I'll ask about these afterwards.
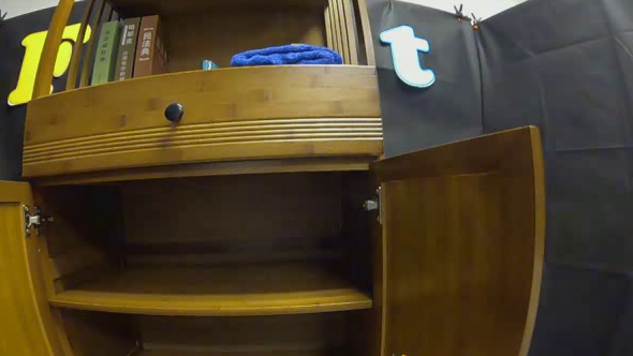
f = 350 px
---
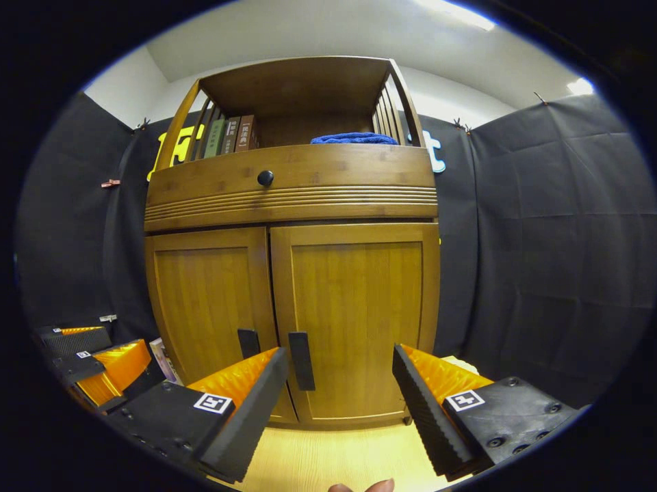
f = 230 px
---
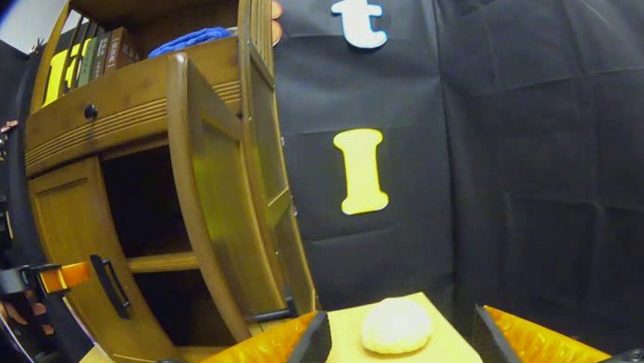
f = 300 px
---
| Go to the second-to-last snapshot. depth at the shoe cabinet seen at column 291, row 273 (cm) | 31.4 |
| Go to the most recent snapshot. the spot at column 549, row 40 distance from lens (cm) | 55.5 |
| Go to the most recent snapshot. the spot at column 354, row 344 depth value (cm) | 56.7 |
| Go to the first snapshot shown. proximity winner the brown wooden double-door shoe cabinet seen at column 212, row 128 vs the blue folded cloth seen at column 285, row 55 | brown wooden double-door shoe cabinet |
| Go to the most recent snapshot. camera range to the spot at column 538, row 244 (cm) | 65.3 |
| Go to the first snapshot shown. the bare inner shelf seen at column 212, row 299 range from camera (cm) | 51.9 |
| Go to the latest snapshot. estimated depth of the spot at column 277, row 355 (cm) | 10.3 |
